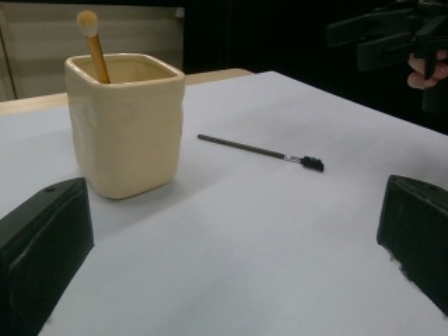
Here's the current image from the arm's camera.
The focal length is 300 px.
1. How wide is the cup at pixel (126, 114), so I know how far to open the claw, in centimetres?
A grasp on the cup at pixel (126, 114) requires a jaw opening of about 9.7 centimetres.
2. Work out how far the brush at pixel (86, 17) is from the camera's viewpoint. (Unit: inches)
From the viewpoint of this photo, the brush at pixel (86, 17) is 7.2 inches away.
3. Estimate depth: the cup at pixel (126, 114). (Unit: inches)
From the viewpoint of this photo, the cup at pixel (126, 114) is 9.0 inches away.
